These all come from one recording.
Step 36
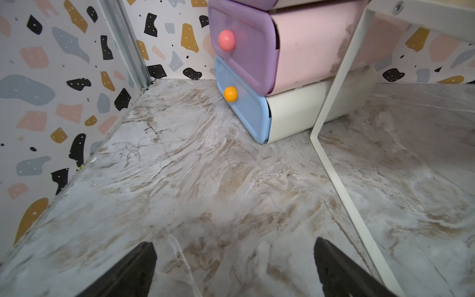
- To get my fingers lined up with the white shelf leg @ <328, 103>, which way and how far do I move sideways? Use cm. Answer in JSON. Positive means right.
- {"right_cm": 12.8}
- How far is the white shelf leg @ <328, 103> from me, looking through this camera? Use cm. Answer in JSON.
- {"result_cm": 22.5}
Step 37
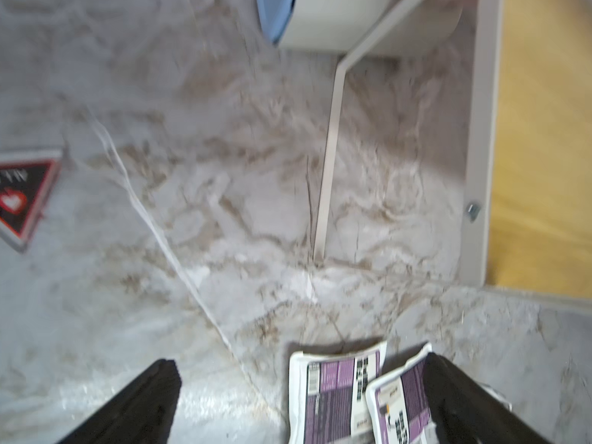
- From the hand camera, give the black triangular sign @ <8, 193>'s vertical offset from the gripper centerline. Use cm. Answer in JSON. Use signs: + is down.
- {"down_cm": -2.8}
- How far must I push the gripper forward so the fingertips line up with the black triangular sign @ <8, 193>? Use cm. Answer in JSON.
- {"result_cm": 10.3}
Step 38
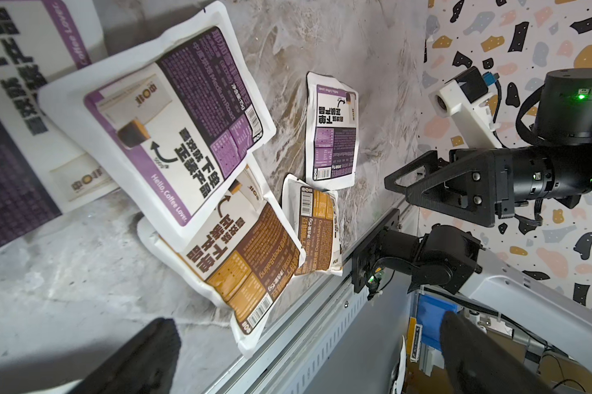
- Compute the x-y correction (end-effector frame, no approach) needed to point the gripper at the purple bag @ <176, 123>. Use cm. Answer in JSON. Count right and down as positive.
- {"right_cm": -7.5, "down_cm": -4.2}
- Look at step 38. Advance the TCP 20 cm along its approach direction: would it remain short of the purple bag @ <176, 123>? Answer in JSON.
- {"result": false}
